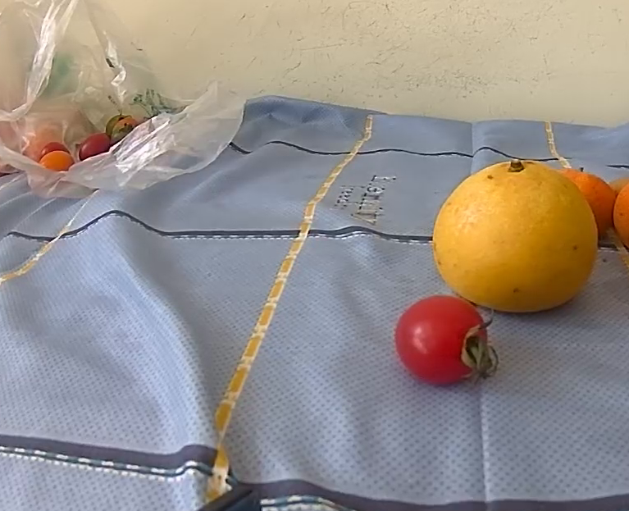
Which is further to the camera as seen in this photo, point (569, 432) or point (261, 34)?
point (261, 34)

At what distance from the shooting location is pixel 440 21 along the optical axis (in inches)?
19.49

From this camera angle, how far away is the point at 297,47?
530mm

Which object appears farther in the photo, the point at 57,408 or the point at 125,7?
the point at 125,7

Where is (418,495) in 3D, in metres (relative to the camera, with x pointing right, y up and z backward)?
(0.026, -0.063, -0.150)

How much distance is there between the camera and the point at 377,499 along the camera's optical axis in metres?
0.150

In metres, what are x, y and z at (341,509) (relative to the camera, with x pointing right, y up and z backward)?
(0.005, -0.065, -0.148)

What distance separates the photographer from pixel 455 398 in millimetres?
183

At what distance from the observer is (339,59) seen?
0.527m

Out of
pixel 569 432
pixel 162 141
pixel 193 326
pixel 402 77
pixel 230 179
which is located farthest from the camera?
pixel 402 77

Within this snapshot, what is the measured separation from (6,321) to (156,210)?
0.402 feet

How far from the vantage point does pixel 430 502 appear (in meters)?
0.147

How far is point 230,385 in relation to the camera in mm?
201

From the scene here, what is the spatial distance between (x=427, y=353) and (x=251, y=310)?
8.7cm

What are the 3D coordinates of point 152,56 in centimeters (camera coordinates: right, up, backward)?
(-16.2, 19.2, -55.4)

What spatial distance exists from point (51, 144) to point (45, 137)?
19 mm

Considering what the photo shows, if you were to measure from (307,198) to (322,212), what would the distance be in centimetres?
3.0

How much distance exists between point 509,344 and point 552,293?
2.5 cm

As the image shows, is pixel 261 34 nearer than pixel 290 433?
No

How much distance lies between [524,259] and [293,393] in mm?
91

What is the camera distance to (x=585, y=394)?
176mm

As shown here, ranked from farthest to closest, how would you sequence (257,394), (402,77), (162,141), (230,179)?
(402,77) → (230,179) → (162,141) → (257,394)

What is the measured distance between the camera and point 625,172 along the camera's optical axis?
0.377m
